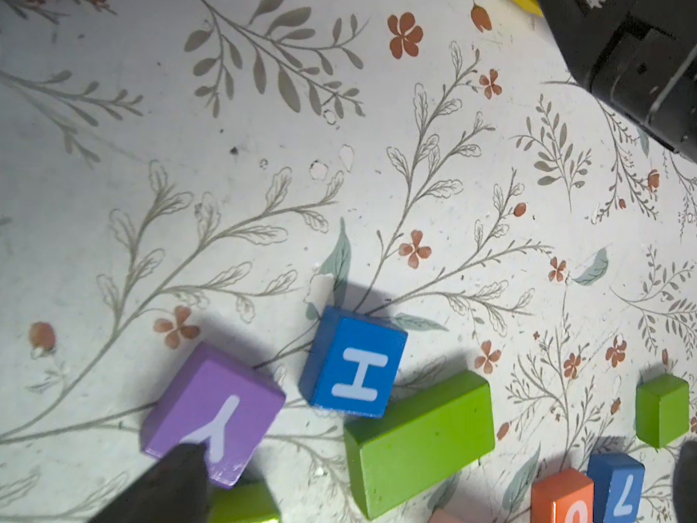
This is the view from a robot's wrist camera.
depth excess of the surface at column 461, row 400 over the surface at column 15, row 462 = 38 millimetres
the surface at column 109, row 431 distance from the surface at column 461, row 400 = 115 millimetres
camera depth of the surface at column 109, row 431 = 167 millimetres
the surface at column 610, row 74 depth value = 121 millimetres
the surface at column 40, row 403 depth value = 160 millimetres
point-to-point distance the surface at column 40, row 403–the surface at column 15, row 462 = 15 millimetres
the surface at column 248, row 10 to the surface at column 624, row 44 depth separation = 42 millimetres
